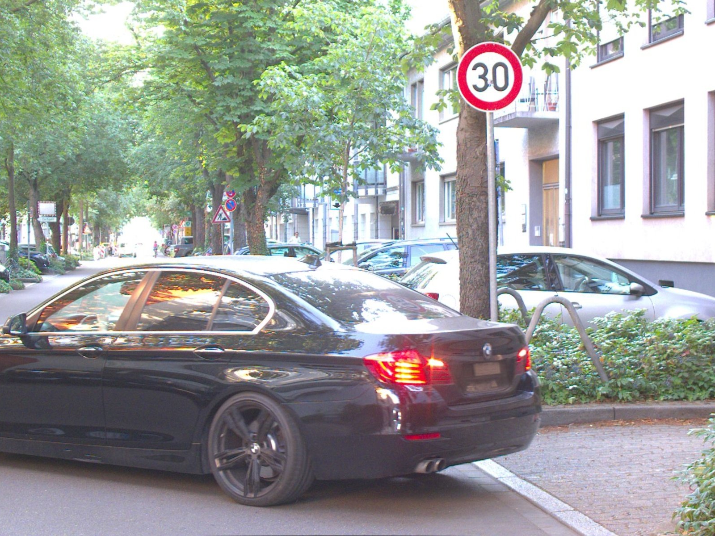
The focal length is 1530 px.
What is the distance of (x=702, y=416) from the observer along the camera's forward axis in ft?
41.0

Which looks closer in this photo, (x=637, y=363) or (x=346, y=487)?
(x=346, y=487)

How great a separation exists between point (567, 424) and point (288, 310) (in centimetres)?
408

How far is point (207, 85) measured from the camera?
140 feet

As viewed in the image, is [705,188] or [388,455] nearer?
[388,455]

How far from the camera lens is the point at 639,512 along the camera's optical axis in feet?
28.6

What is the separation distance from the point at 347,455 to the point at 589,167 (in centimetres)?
2368

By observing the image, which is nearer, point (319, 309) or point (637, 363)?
point (319, 309)

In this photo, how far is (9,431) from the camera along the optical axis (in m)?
10.1

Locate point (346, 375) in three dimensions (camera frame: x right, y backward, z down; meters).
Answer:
(-0.06, -8.41, 0.59)

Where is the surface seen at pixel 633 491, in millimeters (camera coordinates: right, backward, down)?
(1702, -9486, 1370)

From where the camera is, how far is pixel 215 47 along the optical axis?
39.3 m

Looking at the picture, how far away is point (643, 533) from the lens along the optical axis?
26.9 ft

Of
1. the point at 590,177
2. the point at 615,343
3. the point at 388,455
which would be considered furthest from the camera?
the point at 590,177

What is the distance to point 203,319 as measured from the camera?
971 centimetres

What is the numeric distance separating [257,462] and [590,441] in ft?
12.8

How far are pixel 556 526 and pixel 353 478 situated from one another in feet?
3.79

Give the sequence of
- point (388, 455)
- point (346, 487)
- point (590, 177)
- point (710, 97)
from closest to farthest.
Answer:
point (388, 455), point (346, 487), point (710, 97), point (590, 177)

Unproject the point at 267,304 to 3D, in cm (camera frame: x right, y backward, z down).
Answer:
(-52, -886, 21)

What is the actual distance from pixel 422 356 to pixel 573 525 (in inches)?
49.2

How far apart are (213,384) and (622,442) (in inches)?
160

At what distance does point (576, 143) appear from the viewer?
107ft

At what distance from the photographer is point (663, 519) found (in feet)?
28.0
